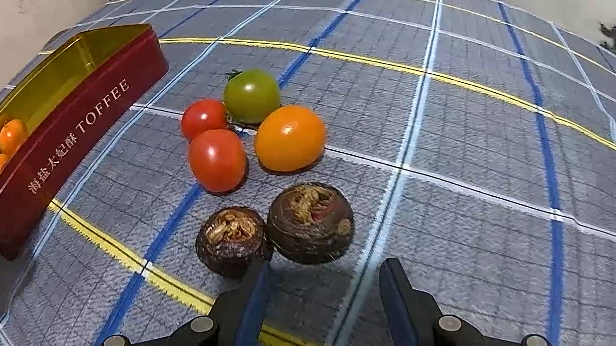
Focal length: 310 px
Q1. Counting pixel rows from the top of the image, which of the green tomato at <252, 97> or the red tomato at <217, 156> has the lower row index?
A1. the green tomato

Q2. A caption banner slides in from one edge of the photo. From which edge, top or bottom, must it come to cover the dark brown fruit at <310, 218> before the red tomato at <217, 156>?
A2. bottom

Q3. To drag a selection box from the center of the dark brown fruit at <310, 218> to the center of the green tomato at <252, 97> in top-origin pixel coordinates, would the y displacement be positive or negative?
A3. negative

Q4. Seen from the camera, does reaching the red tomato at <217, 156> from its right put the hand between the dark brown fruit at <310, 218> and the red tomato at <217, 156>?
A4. yes

